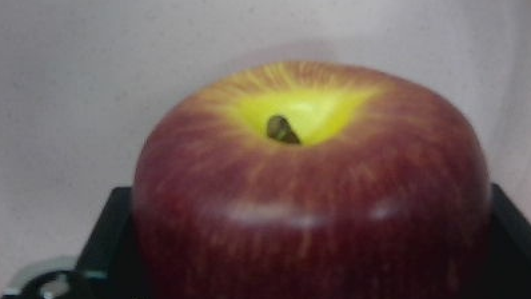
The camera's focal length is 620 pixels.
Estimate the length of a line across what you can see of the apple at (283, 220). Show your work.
Actual size: about 7.0 cm
Edges: (134, 220), (487, 220)
Apparent size = 487 - 134 = 353 px
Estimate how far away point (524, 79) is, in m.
0.164
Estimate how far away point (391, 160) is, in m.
0.116
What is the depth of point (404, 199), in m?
0.111
